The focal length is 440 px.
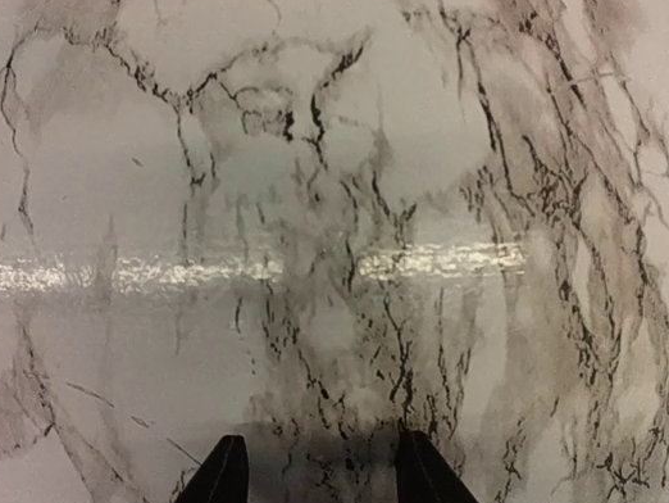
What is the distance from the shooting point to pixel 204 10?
0.096 m

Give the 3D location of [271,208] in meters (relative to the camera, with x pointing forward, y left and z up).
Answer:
(0.097, 0.014, 0.009)

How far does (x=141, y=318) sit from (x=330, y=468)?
0.186ft

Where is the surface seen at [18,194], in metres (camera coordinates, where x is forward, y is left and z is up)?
(0.094, 0.082, 0.014)

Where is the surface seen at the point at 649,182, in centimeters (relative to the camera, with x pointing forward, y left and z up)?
(10.0, -8.7, 1.8)

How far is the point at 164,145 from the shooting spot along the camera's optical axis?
3.77 inches

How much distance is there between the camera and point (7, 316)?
0.310 feet

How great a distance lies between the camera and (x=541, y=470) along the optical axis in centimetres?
9.9

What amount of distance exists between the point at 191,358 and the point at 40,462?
2.36 inches

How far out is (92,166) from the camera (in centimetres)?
9.5

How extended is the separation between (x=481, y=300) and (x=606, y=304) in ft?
0.120

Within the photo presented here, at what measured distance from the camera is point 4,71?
0.308ft

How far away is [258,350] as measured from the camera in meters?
0.097

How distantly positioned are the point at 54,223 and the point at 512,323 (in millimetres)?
114

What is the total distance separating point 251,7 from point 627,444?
156mm

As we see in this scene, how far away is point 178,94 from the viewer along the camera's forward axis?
96mm

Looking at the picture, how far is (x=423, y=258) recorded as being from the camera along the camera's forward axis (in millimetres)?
98

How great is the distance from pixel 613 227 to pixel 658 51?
6.0cm
